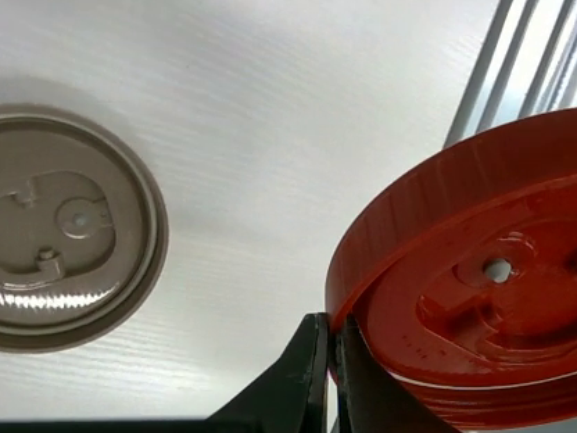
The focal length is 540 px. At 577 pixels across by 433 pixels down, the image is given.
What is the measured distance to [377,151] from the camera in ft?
1.072

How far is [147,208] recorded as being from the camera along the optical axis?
27.5cm

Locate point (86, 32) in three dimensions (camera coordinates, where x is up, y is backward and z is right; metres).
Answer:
(0.081, -0.253, -0.089)

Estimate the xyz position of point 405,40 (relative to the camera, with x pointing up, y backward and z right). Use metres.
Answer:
(0.100, -0.315, 0.068)

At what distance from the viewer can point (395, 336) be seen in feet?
0.501

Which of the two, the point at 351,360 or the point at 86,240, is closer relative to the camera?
the point at 351,360

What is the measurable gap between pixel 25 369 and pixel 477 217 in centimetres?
25.1

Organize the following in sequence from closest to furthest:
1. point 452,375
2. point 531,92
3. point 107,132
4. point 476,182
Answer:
point 476,182 → point 452,375 → point 107,132 → point 531,92

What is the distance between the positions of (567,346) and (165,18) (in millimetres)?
221

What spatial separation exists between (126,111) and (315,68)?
0.101 m

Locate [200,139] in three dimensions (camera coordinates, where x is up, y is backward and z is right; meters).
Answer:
(0.039, -0.285, -0.045)

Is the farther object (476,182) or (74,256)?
(74,256)

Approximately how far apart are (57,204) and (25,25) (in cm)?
7.8

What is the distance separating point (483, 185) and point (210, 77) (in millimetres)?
203

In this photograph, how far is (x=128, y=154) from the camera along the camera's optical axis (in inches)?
10.44

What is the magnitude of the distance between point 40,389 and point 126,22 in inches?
7.44

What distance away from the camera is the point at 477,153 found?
0.351 feet

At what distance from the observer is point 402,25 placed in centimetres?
31.2

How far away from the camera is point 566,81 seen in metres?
0.367

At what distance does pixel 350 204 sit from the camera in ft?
1.078

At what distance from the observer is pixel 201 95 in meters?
0.280

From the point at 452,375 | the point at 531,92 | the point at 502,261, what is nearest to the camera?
the point at 502,261

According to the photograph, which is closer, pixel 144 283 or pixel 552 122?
pixel 552 122
